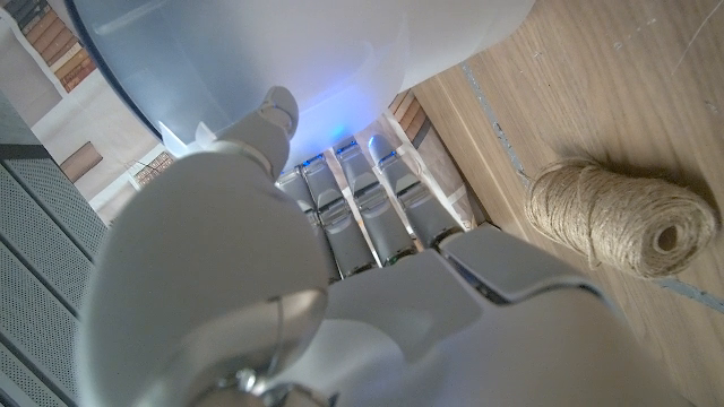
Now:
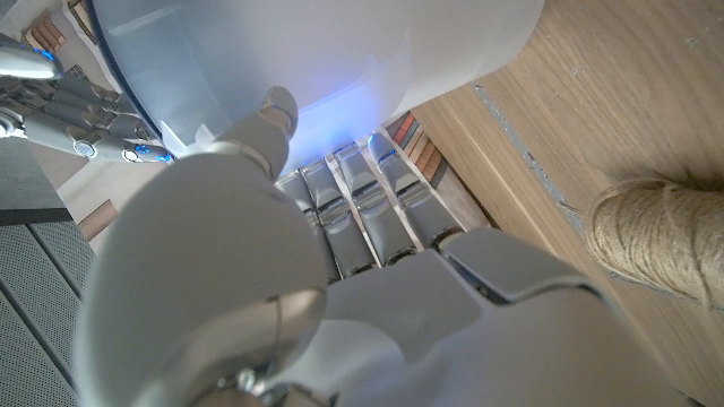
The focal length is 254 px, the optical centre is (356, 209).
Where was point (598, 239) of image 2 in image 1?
[533, 206]
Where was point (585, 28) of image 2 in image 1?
[545, 16]
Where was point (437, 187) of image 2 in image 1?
[419, 147]
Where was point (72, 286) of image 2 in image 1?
[60, 224]
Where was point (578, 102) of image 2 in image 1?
[537, 83]
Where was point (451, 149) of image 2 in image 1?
[434, 111]
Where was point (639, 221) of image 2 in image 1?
[562, 194]
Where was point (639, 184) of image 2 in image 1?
[573, 162]
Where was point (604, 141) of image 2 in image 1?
[554, 121]
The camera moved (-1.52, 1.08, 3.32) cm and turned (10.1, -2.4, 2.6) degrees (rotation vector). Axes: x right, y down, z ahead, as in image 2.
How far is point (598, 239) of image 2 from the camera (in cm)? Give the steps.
Same point in image 1: (533, 206)
Lens distortion: small
Without the rotation = (533, 206) rotated by (-10.1, 2.4, -2.6) degrees = (552, 243)
Shift in x = 552 − 598 = -46 px
Pixels from centre = 552 − 356 = 196 px
Depth = (focal length × move right − pixels from centre × move ahead) / shift = (254 × (-1.52) − 196 × 3.32) / (-46) = (-386.08 − 650.72) / (-46) = -1036.8 / (-46) = 22.5 cm
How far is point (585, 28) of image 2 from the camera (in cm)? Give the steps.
Same point in image 1: (545, 16)
Lens distortion: small, but non-square pixels can throw off triangulation
Depth ≈ 19.4 cm
